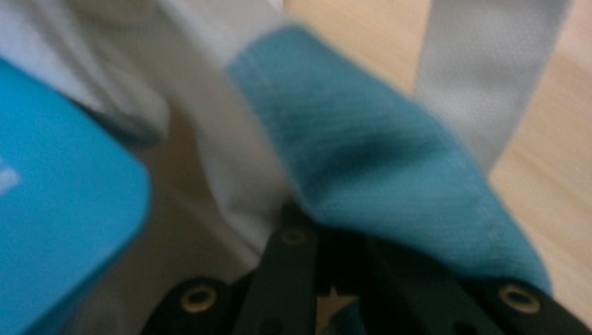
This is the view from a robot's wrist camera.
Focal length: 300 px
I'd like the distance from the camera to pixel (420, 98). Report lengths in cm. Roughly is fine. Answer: 10
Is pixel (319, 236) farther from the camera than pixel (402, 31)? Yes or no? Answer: no
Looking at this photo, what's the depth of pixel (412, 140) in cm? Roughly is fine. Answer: 8
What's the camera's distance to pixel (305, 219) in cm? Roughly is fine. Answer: 8
